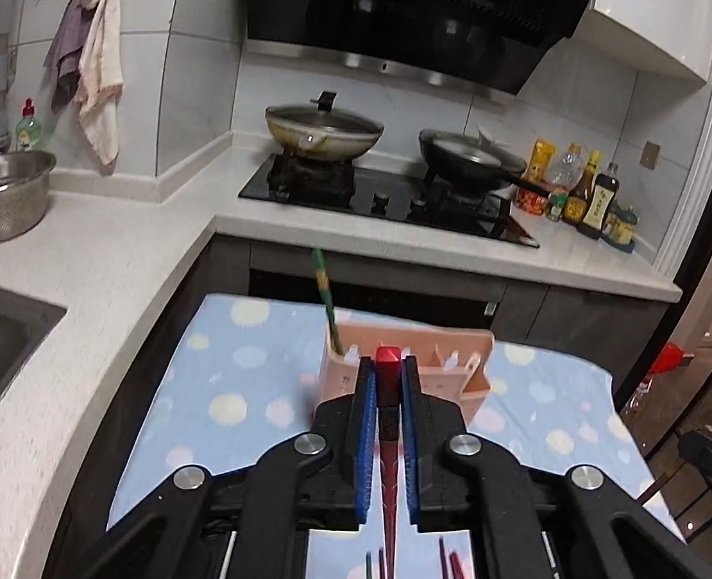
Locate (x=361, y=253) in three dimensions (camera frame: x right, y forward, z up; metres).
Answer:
(0.011, 0.818, 0.075)

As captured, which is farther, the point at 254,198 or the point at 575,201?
the point at 575,201

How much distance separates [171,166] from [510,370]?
0.804m

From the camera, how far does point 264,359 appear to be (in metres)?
0.524

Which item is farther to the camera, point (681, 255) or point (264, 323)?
point (681, 255)

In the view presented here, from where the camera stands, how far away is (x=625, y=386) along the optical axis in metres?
1.150

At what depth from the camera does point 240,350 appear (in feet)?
1.739

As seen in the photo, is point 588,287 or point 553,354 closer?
point 553,354

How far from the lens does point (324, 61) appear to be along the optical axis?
1.115 m

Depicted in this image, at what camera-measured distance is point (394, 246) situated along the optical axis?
31.98 inches

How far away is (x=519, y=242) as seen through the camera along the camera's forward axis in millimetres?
933

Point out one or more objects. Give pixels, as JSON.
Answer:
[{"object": "red chopstick", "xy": [388, 464]}]

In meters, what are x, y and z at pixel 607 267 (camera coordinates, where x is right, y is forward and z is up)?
(0.697, 0.940, 0.051)

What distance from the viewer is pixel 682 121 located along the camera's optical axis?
88.5 centimetres

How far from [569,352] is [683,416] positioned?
0.465 m

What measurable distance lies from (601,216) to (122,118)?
1363 millimetres

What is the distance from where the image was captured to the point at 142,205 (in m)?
0.726

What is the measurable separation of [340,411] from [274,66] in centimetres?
129.2
